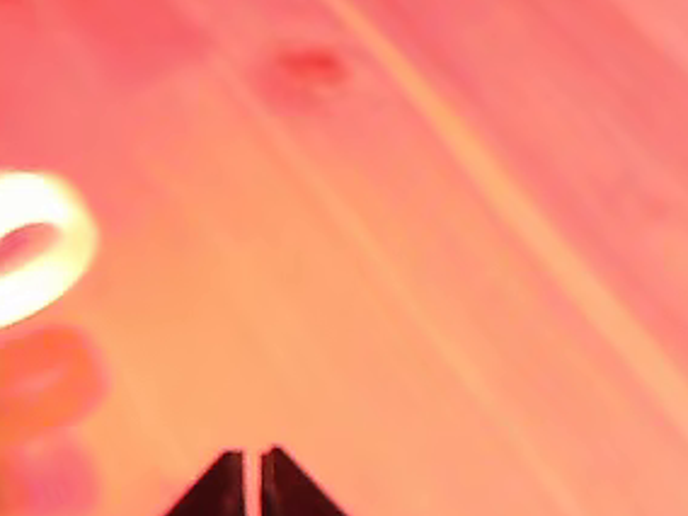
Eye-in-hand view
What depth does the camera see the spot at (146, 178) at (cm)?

Roughly 35 cm.

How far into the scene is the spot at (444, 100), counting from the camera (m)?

Roughly 0.38 m.

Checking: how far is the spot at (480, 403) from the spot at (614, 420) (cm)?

Roughly 4 cm.

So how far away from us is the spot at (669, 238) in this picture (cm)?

Roughly 36 cm.

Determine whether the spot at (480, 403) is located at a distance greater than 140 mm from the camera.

Yes.

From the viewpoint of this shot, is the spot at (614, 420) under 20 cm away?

No.

